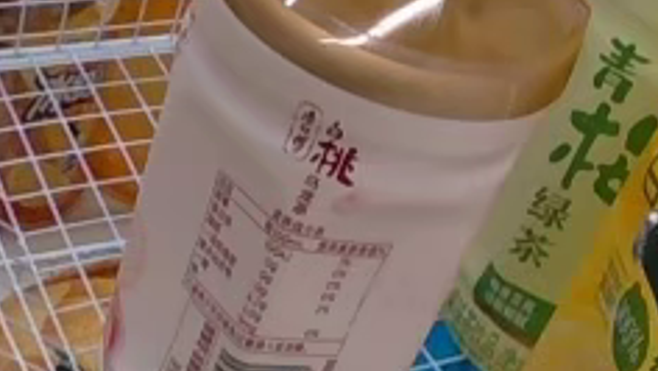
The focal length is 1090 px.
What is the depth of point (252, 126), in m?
0.172
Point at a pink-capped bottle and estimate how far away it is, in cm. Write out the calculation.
Location: (388, 18)
Edges: (190, 20), (501, 177)
Span in the image = sqrt((501 - 190)^2 + (177 - 20)^2) = 348 px
Physical span ≈ 5.6 cm
Depth = focal length * physical span / span in the image = 1090 * 5.6 / 348 = 17.5 cm
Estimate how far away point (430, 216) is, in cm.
17.5
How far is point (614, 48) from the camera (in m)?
0.217
